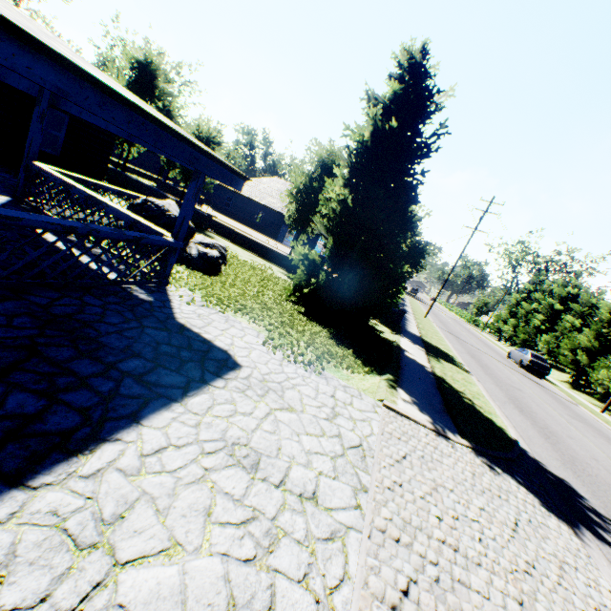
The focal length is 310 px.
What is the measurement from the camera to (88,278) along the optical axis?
5289mm

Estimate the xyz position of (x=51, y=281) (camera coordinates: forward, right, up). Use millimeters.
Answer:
(4746, -3953, 378)

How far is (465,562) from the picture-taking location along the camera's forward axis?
3234 millimetres

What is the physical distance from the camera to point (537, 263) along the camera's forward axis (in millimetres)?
59312

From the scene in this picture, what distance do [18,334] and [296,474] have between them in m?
3.56

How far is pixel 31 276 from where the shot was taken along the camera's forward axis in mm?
4473

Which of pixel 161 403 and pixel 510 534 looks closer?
pixel 161 403

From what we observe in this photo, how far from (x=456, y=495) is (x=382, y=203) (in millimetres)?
9173

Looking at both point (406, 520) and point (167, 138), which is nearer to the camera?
point (406, 520)

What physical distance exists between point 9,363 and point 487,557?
18.1 ft

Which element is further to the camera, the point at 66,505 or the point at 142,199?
the point at 142,199

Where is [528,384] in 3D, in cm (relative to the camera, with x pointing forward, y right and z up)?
(1864, 1360, -481)

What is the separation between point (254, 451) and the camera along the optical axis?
11.3 feet

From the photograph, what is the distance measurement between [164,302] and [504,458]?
7.59m

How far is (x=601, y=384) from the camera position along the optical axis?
23.2m

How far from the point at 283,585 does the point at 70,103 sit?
36.4 feet

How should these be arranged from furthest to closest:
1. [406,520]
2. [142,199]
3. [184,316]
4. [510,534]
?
[142,199] > [184,316] > [510,534] > [406,520]

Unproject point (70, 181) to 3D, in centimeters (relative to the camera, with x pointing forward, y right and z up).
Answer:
(758, -584, 307)

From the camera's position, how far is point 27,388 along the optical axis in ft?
9.55

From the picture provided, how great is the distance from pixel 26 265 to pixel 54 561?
496 cm

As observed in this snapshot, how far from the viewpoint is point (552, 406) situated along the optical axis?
1508 centimetres

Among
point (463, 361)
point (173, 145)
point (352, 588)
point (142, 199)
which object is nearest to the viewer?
point (352, 588)

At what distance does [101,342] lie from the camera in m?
4.06
